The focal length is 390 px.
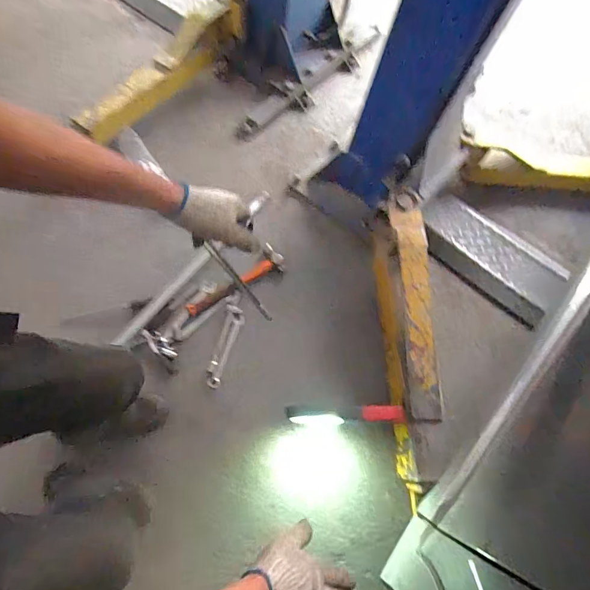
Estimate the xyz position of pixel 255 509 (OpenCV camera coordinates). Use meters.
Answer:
(-0.098, 0.522, 0.971)

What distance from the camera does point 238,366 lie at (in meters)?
1.099

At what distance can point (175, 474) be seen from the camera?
3.145 feet

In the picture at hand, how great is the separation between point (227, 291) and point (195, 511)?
0.572 m

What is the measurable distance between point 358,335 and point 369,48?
4.602ft

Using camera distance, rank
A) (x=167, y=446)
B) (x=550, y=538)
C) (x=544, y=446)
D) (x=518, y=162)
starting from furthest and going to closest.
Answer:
(x=518, y=162) → (x=167, y=446) → (x=544, y=446) → (x=550, y=538)

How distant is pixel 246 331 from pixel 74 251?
1.747 feet

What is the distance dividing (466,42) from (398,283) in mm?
587

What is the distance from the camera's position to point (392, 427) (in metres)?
1.043

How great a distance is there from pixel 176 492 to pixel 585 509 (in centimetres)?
79.8

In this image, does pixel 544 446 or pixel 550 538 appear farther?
pixel 544 446

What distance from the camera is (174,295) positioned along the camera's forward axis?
1.108 metres

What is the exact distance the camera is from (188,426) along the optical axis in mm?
1009

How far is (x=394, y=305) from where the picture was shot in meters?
1.104

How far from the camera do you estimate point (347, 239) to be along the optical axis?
4.088 ft

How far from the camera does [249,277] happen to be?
1201mm

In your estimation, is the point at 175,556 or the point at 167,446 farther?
the point at 167,446

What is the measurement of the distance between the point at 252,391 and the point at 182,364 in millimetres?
205

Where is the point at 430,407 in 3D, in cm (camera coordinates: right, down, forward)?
(32.6, 27.4, 99.4)

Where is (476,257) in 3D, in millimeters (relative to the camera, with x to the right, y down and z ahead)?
(587, -125, 1328)

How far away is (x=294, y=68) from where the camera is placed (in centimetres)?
148.4

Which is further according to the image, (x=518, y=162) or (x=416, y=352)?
(x=518, y=162)

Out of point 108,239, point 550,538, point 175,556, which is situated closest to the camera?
point 550,538
